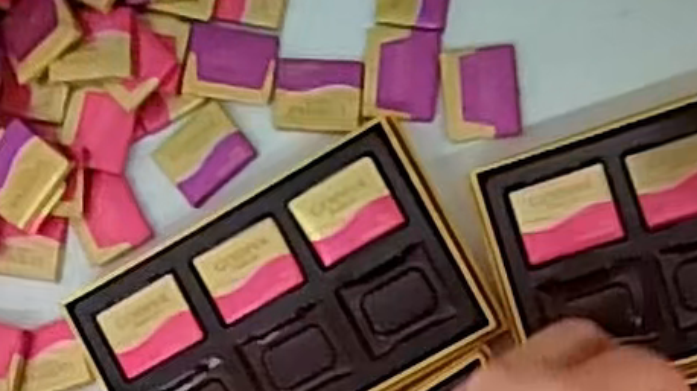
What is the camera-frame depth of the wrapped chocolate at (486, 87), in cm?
44.2
